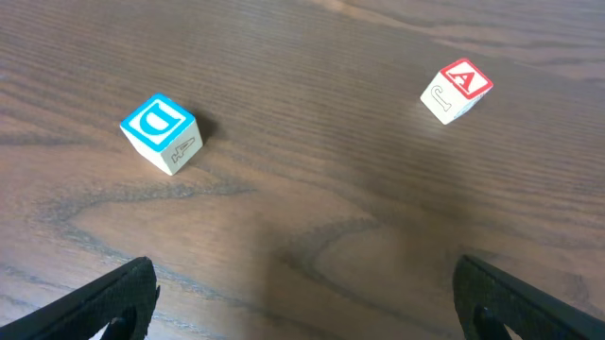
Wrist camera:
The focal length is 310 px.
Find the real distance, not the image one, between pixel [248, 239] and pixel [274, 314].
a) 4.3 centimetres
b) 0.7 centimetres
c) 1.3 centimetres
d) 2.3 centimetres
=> a
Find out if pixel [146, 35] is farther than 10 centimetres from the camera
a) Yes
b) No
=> a
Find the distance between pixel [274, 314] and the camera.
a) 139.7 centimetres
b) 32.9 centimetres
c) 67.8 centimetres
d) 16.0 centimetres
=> d
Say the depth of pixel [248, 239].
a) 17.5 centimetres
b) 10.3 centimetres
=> a
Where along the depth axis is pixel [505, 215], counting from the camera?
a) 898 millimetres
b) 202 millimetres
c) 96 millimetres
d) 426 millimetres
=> b
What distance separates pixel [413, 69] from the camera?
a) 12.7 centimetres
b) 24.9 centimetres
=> b
